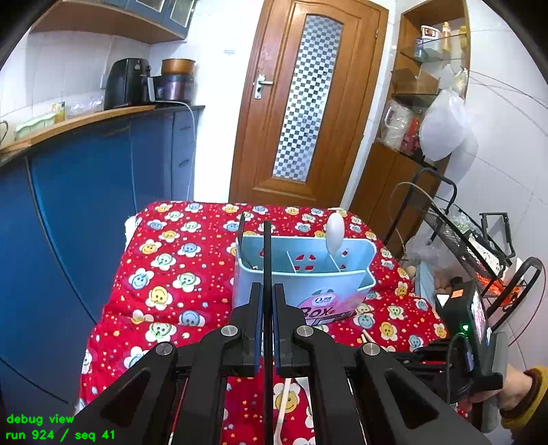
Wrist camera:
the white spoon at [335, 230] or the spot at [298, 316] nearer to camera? The spot at [298, 316].
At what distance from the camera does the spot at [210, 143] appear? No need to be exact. 138 cm.
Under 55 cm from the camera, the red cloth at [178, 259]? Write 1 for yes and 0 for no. 1
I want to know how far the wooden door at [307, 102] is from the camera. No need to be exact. 119 cm.
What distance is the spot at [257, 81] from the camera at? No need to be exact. 111 cm.
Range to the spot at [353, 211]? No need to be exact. 138 cm.
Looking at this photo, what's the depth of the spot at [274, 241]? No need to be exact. 26 cm.
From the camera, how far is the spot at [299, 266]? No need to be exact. 29 cm.
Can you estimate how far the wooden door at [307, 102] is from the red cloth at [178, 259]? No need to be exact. 132 cm.
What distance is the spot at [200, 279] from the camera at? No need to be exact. 30 cm.
